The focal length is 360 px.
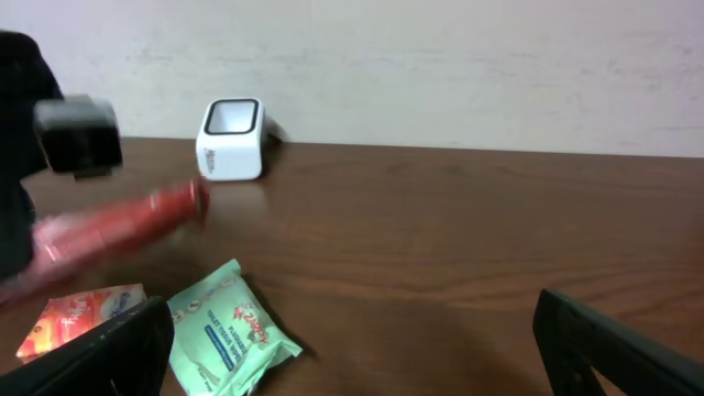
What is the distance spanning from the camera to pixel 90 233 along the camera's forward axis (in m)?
0.19

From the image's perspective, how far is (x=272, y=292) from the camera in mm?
325

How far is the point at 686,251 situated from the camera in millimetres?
362

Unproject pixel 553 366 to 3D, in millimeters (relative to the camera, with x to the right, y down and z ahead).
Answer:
(50, 42, 87)

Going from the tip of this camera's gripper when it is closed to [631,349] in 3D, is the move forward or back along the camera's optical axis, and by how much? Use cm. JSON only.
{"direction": "back", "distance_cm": 3.1}

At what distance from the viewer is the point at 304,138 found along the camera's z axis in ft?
2.02

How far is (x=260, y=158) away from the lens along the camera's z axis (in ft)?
1.61

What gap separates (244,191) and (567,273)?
1.261 ft

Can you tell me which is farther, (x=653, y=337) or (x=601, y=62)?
(x=601, y=62)

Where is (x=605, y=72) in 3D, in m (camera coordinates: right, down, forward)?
(0.365, -0.177, 0.502)

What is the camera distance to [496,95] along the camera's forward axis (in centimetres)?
53.8

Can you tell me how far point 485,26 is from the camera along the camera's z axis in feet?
1.62

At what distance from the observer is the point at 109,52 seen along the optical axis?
587mm

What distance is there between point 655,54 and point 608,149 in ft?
0.46

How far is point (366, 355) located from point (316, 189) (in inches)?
10.15

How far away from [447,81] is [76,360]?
553 millimetres

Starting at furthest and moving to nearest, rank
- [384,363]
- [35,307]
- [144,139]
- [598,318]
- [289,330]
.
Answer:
[144,139] > [35,307] > [289,330] > [384,363] > [598,318]

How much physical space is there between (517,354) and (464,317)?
4.7 centimetres

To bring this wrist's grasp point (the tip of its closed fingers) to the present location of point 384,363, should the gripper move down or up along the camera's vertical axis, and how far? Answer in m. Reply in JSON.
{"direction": "down", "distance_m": 0.088}

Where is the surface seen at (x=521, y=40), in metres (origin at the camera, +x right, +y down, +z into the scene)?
(0.242, -0.219, 0.496)

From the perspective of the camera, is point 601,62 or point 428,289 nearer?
point 428,289

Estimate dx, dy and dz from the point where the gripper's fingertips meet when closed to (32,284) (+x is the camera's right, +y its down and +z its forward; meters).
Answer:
(-0.152, 0.007, 0.075)

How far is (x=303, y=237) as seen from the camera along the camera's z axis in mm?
394

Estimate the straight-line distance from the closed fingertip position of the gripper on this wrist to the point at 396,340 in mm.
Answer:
204

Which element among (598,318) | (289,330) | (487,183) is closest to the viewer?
(598,318)

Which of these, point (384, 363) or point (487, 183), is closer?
point (384, 363)

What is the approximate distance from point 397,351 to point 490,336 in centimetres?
7.6
